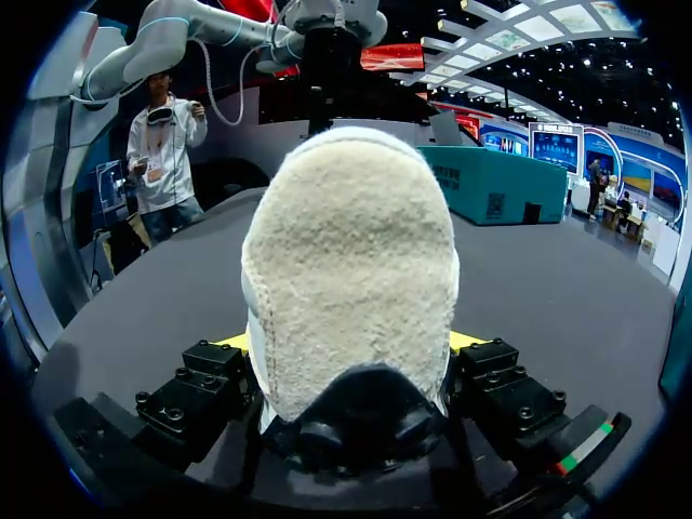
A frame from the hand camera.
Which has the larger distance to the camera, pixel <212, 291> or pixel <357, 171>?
Farther: pixel <212, 291>
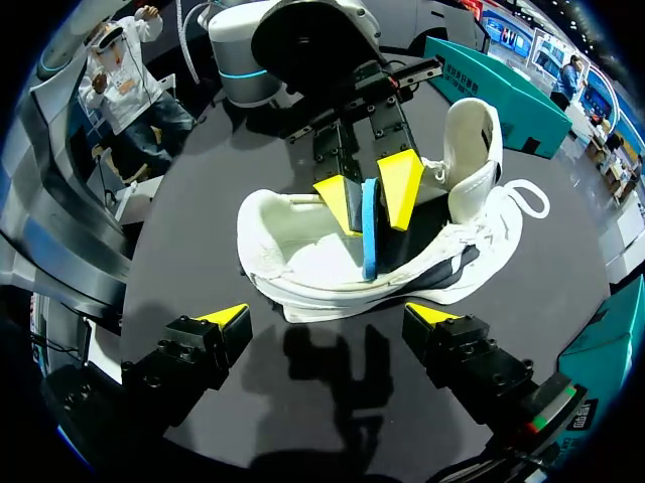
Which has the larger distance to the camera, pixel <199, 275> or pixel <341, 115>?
Farther: pixel <199, 275>
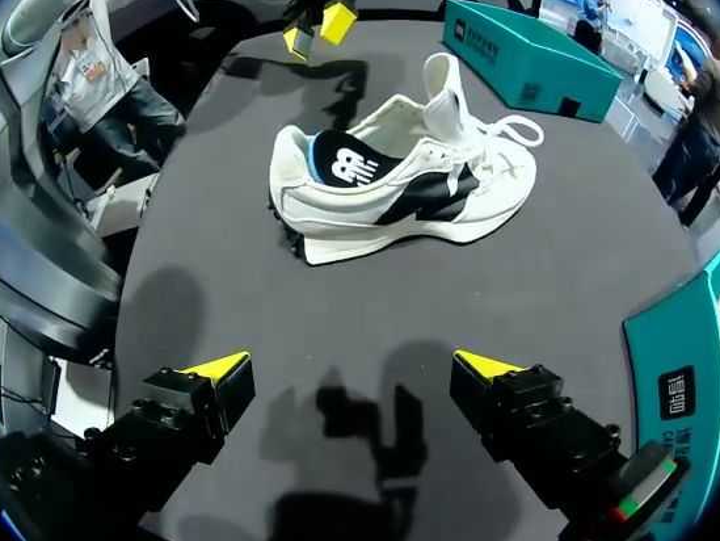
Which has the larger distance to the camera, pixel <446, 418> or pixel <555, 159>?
Farther: pixel <555, 159>
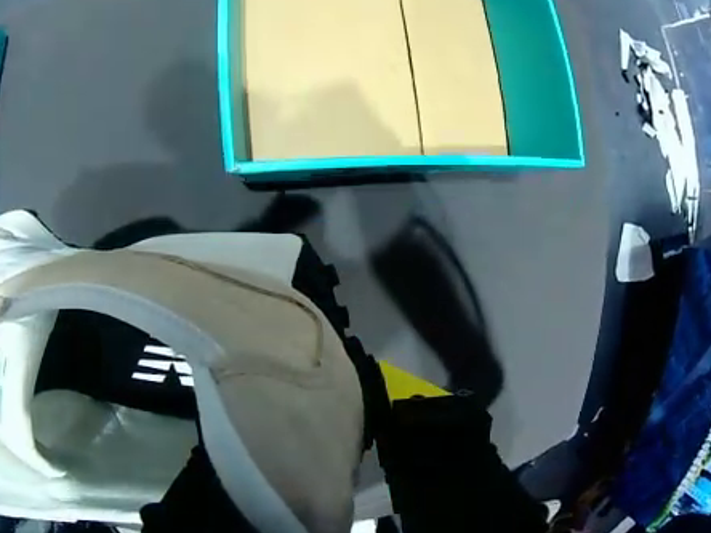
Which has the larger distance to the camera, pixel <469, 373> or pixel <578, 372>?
Farther: pixel <578, 372>
